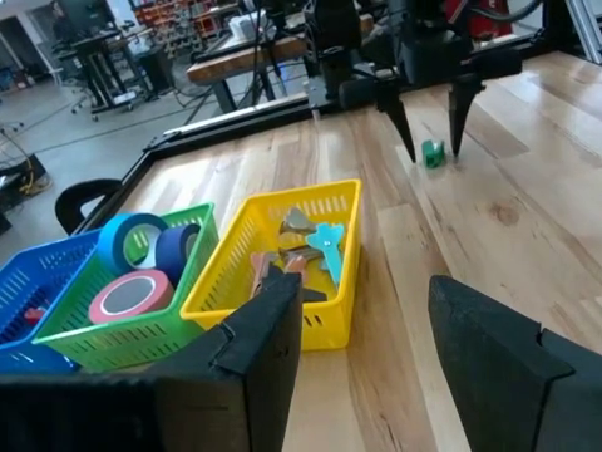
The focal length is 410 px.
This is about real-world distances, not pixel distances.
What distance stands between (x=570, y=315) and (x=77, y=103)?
5.700 metres

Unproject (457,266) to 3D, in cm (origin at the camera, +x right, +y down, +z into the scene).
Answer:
(12.5, 3.2, 31.5)

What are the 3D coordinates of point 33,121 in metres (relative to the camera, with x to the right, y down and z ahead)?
(-3.061, -1.201, 4.871)

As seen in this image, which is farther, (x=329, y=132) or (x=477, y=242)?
(x=329, y=132)

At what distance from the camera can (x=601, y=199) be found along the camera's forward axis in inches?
12.81

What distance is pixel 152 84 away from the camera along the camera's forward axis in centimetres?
458.9

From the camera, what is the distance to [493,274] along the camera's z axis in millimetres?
295

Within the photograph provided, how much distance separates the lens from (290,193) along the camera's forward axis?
1.256 ft

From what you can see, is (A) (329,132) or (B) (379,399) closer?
(B) (379,399)

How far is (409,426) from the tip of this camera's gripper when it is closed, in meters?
0.154

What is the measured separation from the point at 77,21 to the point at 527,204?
4859 millimetres

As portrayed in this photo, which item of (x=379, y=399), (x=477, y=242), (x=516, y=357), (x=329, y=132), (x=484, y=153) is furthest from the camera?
(x=329, y=132)

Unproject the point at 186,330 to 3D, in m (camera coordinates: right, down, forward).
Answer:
(-0.081, 0.075, 0.295)

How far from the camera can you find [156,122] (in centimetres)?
406.7

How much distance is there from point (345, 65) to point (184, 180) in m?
0.324

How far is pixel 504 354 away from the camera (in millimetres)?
66

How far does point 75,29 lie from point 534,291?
493.9 centimetres

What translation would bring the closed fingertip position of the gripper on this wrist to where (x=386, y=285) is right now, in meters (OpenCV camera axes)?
(0.051, 0.028, 0.214)

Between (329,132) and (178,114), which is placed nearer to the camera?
(329,132)

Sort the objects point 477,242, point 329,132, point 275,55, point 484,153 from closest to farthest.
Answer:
point 477,242, point 484,153, point 329,132, point 275,55

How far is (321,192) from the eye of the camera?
0.375 m

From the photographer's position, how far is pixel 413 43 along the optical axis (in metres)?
0.370

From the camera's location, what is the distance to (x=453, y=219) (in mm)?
365

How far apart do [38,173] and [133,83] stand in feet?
5.041

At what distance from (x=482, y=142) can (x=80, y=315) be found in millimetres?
452

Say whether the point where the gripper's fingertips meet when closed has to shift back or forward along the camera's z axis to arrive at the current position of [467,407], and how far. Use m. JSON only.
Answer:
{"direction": "back", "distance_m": 0.027}

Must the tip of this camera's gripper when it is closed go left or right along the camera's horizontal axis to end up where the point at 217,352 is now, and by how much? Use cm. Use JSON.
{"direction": "left", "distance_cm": 3.2}
